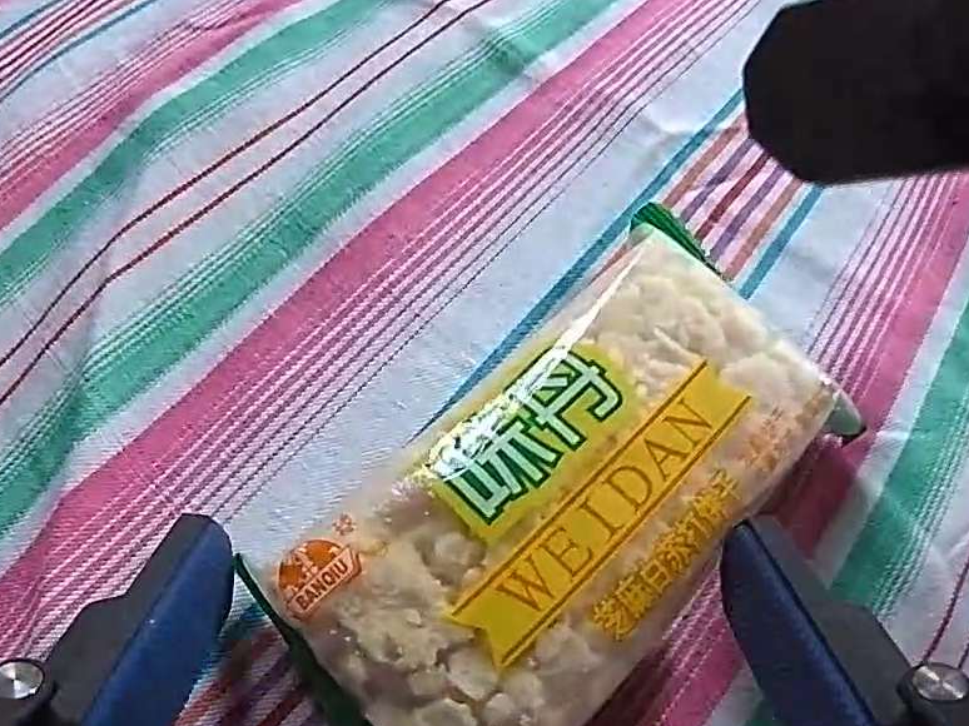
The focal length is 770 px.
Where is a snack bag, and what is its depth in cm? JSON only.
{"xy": [481, 593], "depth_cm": 10.4}
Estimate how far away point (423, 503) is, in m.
0.111
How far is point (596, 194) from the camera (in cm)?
16.7
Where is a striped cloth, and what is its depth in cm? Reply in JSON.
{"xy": [189, 220], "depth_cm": 15.9}
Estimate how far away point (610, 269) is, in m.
0.141
